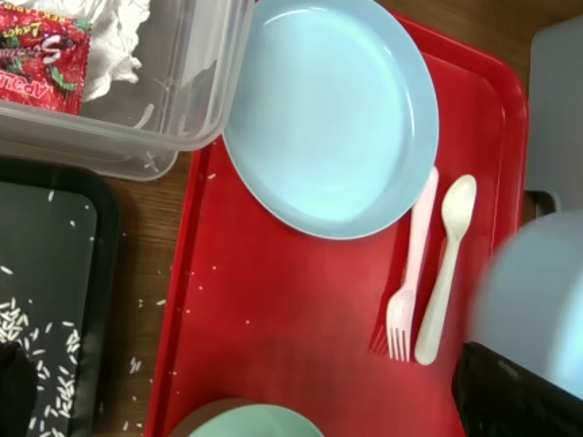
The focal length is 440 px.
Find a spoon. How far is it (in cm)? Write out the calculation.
Location: (458, 202)
Endpoints: (424, 364), (464, 176)
Size in the image = √((464 − 424)² + (364 − 176)²) = 192 px
True size ≈ 15.7 cm
Distance = focal length × true size / size in the image = 440 × 15.7 / 192 = 36.0 cm
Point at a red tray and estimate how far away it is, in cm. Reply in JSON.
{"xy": [281, 292], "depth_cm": 31.0}
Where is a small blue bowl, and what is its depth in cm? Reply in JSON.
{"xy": [332, 134], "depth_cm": 32.9}
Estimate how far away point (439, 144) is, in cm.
37.0
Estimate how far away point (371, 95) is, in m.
0.343
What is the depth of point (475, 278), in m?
0.379
